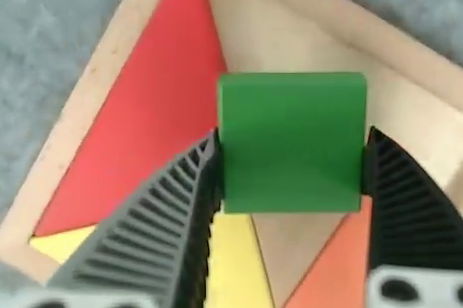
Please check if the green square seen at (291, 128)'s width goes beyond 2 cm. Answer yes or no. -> yes
